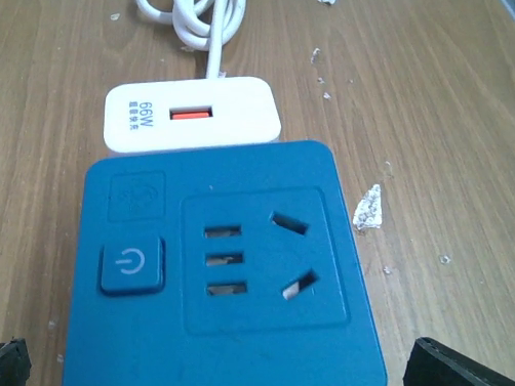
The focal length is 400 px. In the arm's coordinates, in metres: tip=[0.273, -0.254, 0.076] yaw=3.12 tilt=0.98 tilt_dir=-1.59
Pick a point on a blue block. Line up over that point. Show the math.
Blue block: pixel (239, 326)
Where the gripper would land: (215, 366)
Gap right in the picture ≈ 0.005 m
Gap up in the picture ≈ 0.002 m
Picture right, in the arm's axes = (cos(yaw), sin(yaw)) = (cos(3.12), sin(3.12)) = (-1.000, 0.022)
Picture up, in the arm's axes = (-sin(yaw), cos(yaw)) = (-0.022, -1.000)
Move = gap right × picture right + gap up × picture up = 0.005 × (-1.000, 0.022) + 0.002 × (-0.022, -1.000) = (-0.005, -0.002) m
Target = tip + move = (0.273, -0.254) + (-0.005, -0.002) = (0.268, -0.256) m
Length of the move = √((-0.005)² + (-0.002)²) = 0.005 m
Already lined up (within 0.02 m)? 0.005 < 0.02, so yes
